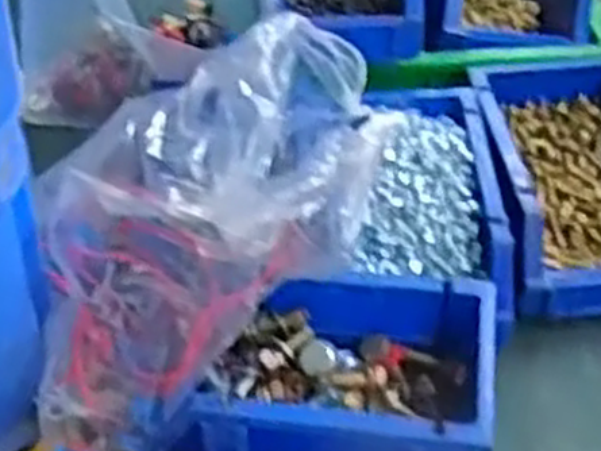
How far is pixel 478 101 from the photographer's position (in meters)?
0.655

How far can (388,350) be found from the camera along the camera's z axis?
0.549 meters

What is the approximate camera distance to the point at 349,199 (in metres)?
0.523

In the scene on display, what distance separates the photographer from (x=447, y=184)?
611mm

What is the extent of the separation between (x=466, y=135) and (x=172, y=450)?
0.832ft

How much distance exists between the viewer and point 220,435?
0.497m

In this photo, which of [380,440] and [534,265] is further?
[534,265]

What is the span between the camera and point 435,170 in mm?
618

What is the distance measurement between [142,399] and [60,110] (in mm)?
309

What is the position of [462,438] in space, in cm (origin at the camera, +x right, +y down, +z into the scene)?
(7.2, 9.4, 48.0)

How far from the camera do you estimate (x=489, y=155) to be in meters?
0.616

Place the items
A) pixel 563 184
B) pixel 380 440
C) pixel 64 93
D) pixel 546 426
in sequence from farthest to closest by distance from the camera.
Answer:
pixel 64 93 → pixel 563 184 → pixel 546 426 → pixel 380 440

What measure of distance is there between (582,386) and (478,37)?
0.240 meters

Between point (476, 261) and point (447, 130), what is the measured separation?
9.4cm

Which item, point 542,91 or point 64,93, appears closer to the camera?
point 542,91

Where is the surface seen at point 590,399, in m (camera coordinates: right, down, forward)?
(0.154, 0.092, 0.577)

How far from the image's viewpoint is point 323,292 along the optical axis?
1.840 feet

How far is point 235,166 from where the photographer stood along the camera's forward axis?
0.530 metres

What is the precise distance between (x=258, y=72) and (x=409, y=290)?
0.142 metres

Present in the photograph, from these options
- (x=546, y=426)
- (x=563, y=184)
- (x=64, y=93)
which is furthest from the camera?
(x=64, y=93)

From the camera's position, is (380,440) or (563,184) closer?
(380,440)

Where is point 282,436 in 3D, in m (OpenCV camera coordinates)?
(-0.008, 0.096, 0.494)

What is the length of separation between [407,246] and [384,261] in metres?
0.015
